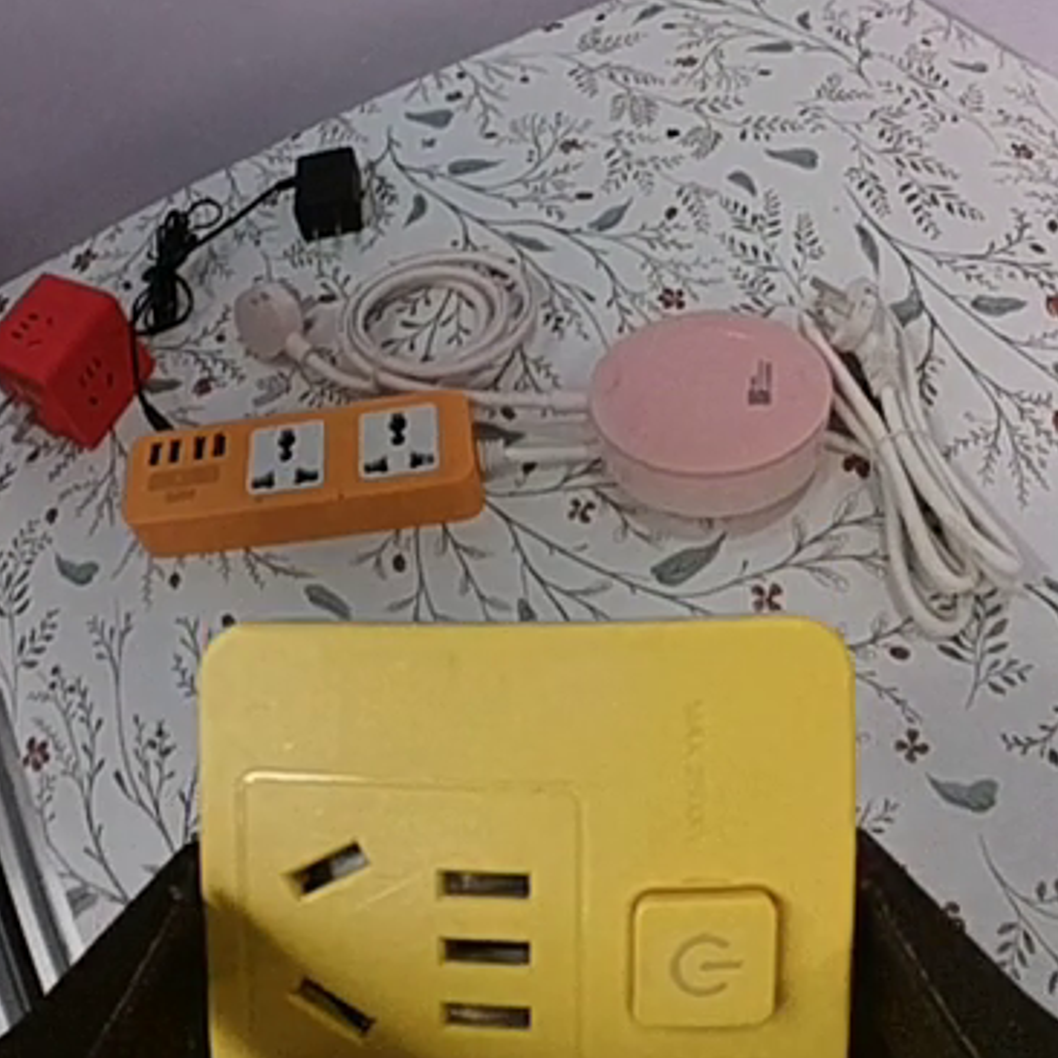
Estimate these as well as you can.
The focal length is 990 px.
[request] If this image had been mistakenly mirrored left-to-right, on which side of the yellow plug block at (544,854) would the pink round reel at (712,403) appear, right or left?
1) right
2) left
[reply] 2) left
[request] Suppose I flip the picture like a mirror. Where does the yellow plug block at (544,854) land relative to the pink round reel at (712,403): left or right?
1) right
2) left
[reply] 1) right
